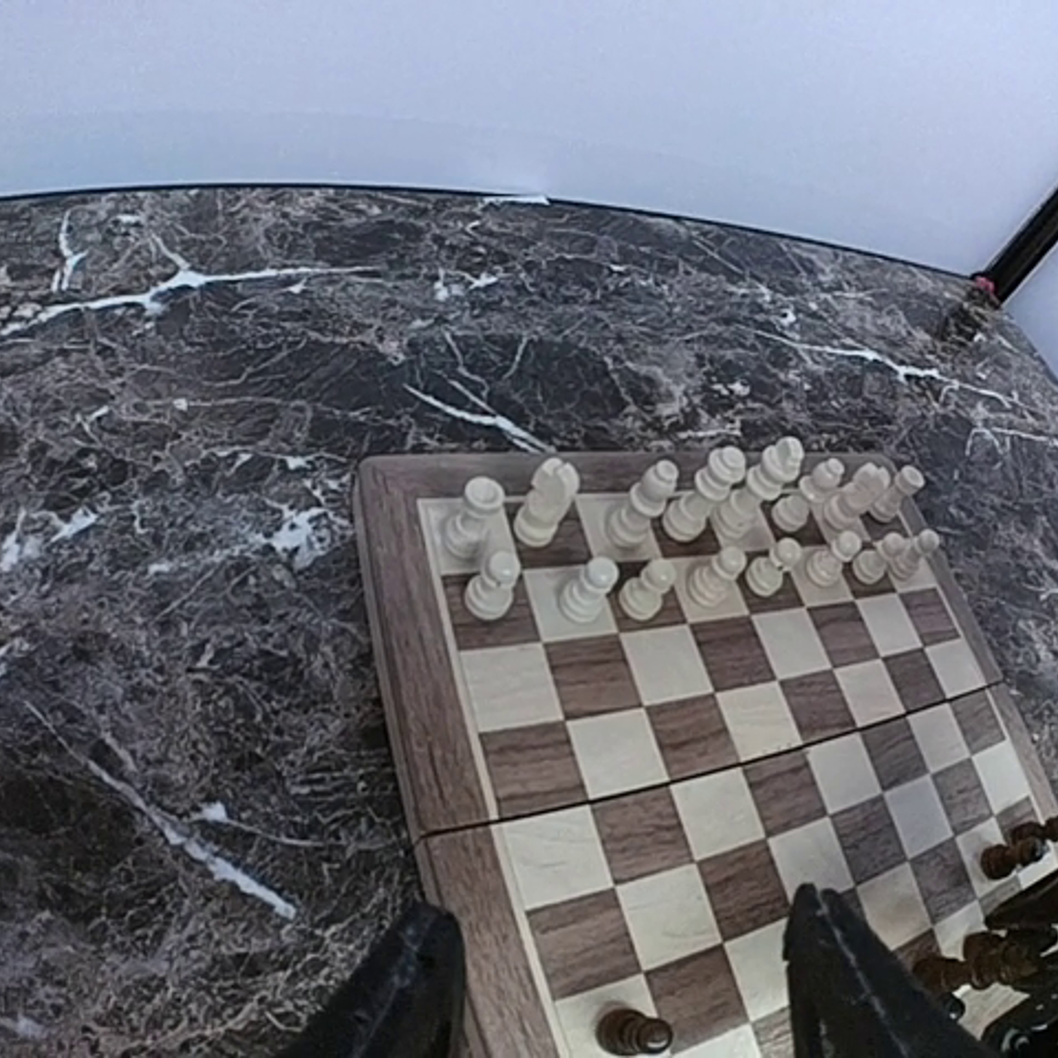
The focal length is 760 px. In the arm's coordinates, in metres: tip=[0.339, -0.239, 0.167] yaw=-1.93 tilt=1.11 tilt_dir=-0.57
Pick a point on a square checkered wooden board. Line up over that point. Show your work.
Square checkered wooden board: pixel (644, 898)
Going straight down, the gripper lands at: (436, 981)
Offset right in the image: about 0.061 m
Offset up in the image: about 0.030 m
Image right, in the arm's axes = (cos(yaw), sin(yaw)) = (cos(-1.93), sin(-1.93)) = (-0.352, -0.936)
Image up, in the arm's axes = (-sin(yaw), cos(yaw)) = (0.936, -0.352)
Move = offset right * image right + offset up * image up = 0.061 * (-0.352, -0.936) + 0.030 * (0.936, -0.352) = (0.007, -0.068) m
New position = tip + move = (0.339, -0.239) + (0.007, -0.068) = (0.346, -0.307) m
Length of the move = sqrt(0.007^2 + (-0.068)^2) = 0.068 m
Lined up to begin with (within 0.02 m)? 0.068 >= 0.02, so no
